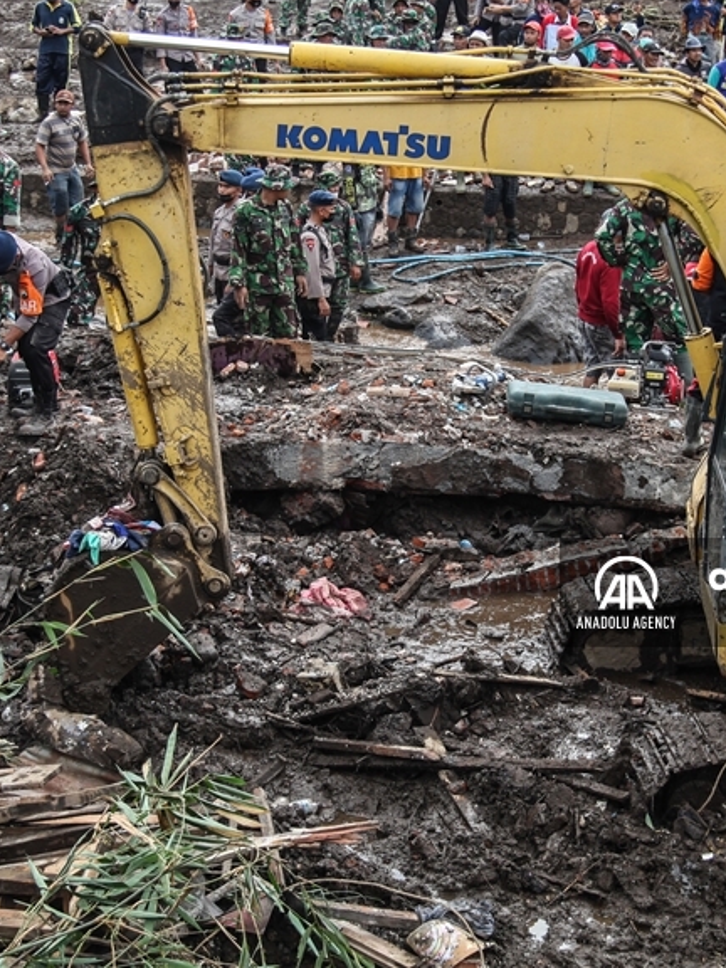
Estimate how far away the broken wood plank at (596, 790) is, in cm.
721.5
